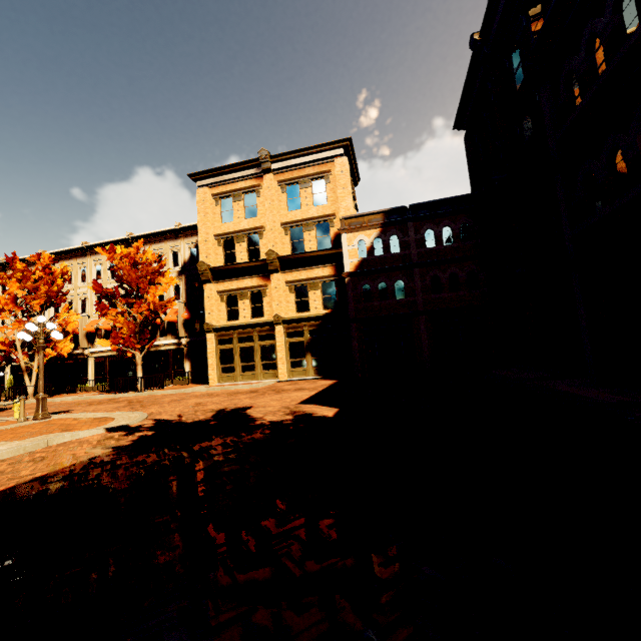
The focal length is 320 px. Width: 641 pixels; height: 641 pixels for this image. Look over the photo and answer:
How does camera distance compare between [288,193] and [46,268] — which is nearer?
[288,193]

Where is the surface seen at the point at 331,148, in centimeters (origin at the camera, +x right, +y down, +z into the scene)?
(69, -1122, 2094)

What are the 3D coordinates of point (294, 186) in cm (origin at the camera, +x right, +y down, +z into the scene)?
(-174, -913, 2189)

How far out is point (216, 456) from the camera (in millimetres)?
5449

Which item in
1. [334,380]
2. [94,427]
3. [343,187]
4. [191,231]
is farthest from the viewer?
[191,231]

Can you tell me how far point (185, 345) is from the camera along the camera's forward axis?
26.8m

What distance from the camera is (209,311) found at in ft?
72.7

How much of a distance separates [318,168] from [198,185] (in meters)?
8.87

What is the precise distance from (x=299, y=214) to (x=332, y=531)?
20.8 metres

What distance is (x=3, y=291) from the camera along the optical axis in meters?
23.7

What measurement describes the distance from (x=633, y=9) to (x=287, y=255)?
16.7 meters

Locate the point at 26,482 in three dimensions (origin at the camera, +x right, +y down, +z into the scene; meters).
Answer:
(-4.54, 2.50, 4.95)

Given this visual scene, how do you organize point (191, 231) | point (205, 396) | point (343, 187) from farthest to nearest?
point (191, 231), point (343, 187), point (205, 396)

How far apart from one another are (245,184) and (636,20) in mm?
20145

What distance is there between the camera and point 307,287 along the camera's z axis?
21.1 m

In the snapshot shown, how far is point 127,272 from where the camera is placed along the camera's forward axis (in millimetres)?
20406

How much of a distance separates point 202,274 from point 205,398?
33.6 feet

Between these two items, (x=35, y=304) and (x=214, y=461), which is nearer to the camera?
(x=214, y=461)

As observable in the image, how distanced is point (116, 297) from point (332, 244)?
1465cm

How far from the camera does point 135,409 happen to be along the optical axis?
13172 millimetres

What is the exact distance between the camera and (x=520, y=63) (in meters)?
12.6

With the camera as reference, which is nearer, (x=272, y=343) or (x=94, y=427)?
(x=94, y=427)

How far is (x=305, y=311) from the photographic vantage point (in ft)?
68.7
